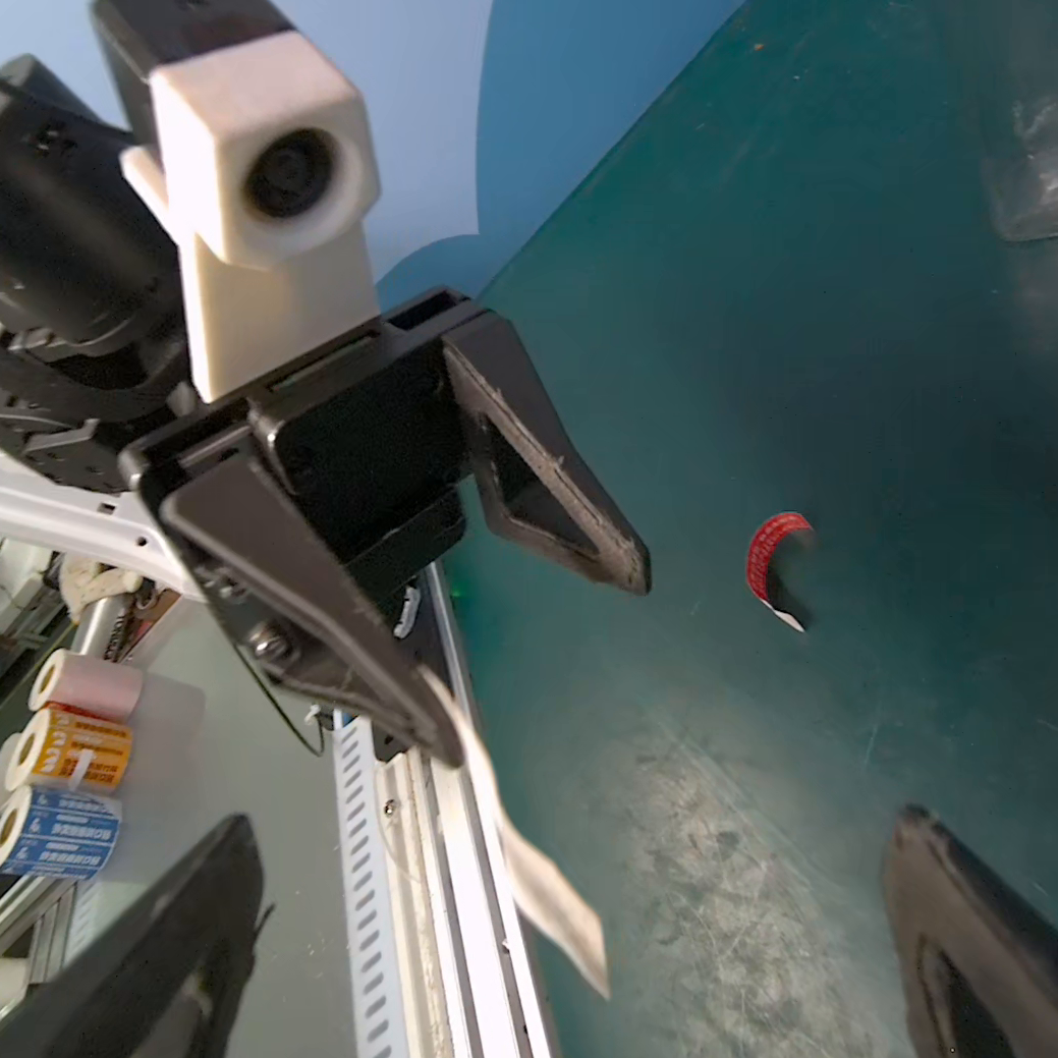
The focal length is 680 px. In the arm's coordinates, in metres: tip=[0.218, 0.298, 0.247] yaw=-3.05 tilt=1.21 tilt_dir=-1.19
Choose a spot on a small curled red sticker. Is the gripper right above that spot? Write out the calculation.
Small curled red sticker: at (761, 557)
Going straight down, the gripper lands at: (958, 967)
Gap right in the image ≈ -0.042 m
Gap up in the image ≈ 0.172 m
Image right, in the arm's axes = (cos(yaw), sin(yaw)) = (cos(-3.05), sin(-3.05)) = (-0.996, -0.091)
Image up, in the arm's axes = (-sin(yaw), cos(yaw)) = (0.091, -0.996)
Move = gap right × image right + gap up × image up = -0.042 × (-0.996, -0.091) + 0.172 × (0.091, -0.996) = (0.057, -0.167) m
New position = tip + move = (0.218, 0.298) + (0.057, -0.167) = (0.275, 0.131) m
Distance to move = √(0.057² + (-0.167)²) = 0.176 m
Lined up (within 0.02 m)? 0.176 ≥ 0.02, so no
